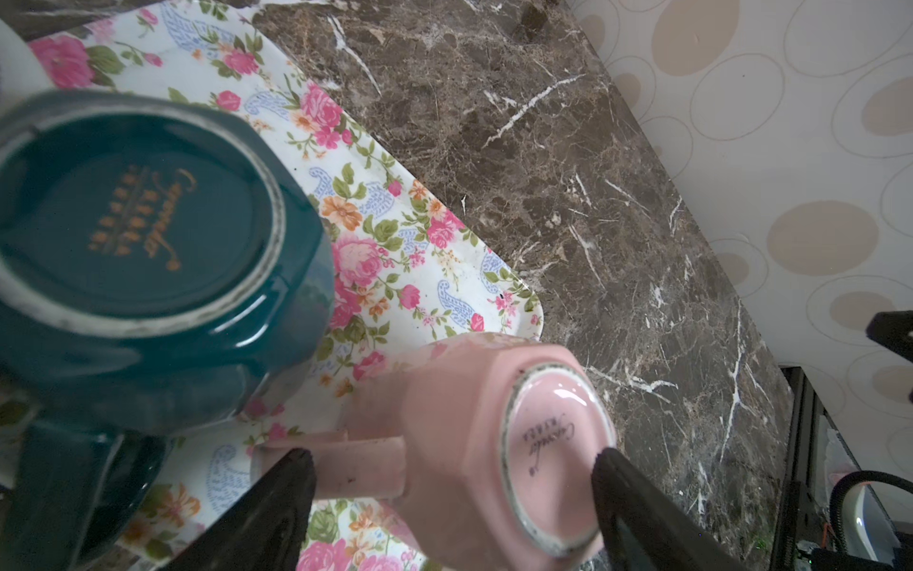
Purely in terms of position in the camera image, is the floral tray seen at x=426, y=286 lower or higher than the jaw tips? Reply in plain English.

The floral tray seen at x=426, y=286 is higher in the camera image.

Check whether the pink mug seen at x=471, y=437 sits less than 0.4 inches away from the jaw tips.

Nope

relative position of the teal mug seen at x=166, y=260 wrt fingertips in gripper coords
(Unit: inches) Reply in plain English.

2.2 inches left, 2.5 inches up and 0.1 inches back, gripper frame.

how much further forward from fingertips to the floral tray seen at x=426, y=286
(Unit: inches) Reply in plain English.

5.3 inches in the pointing direction.

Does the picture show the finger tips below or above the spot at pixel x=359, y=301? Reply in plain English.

The finger tips appear below the spot at pixel x=359, y=301 in the picture.

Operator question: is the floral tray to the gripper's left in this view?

Yep

